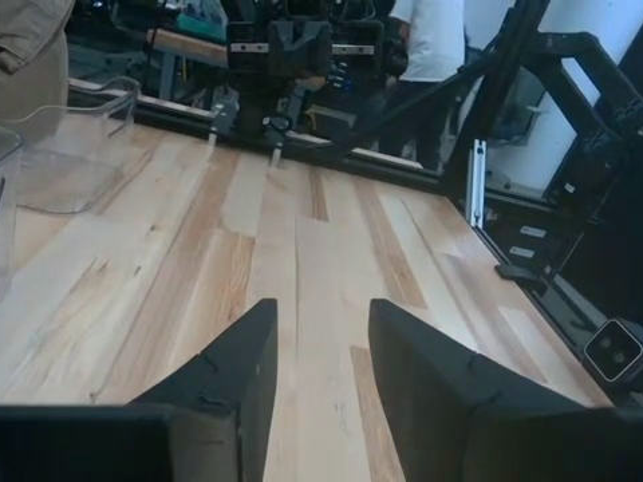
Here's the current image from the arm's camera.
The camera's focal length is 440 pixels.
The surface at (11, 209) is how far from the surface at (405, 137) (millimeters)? roughly 602 millimetres
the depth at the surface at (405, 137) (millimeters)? roughly 738 millimetres
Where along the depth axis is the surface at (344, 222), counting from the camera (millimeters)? roughly 566 millimetres
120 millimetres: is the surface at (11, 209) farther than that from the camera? yes
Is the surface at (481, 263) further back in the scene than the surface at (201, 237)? yes
